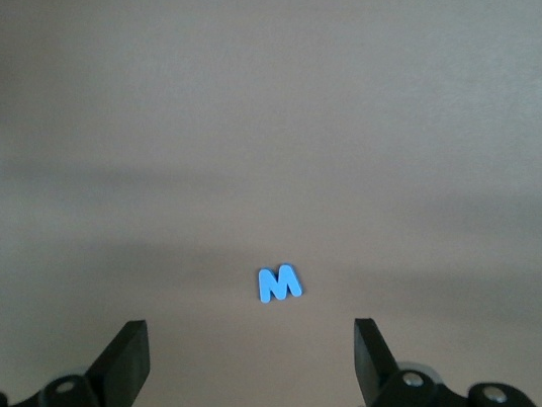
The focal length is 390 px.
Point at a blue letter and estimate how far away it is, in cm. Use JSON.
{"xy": [287, 280], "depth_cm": 35.2}
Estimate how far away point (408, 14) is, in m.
0.322
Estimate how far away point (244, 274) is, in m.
0.364
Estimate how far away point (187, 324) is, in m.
0.376
